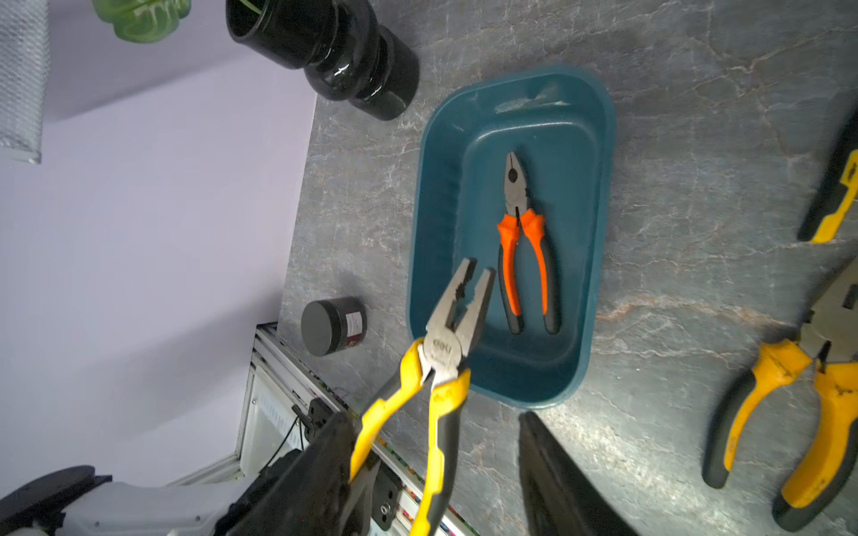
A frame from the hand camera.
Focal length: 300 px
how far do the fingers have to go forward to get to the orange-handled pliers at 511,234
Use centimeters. It's 20.6 centimeters.
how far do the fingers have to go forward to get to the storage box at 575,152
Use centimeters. It's 21.9 centimeters.
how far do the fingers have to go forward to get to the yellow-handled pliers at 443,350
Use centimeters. It's 5.5 centimeters.
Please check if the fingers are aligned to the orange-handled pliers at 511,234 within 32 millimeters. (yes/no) No.
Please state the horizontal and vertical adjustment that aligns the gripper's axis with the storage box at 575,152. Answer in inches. Move 5.0 inches to the right and 1.9 inches up.
